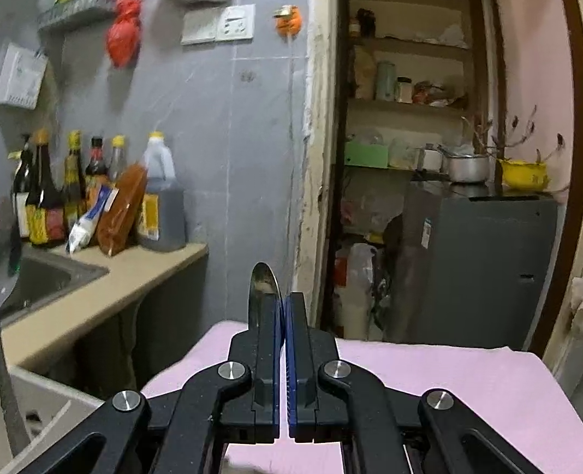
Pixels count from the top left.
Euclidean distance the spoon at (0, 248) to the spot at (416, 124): 204 cm
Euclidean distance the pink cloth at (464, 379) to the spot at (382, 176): 166 cm
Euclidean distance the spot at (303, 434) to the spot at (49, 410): 15 cm
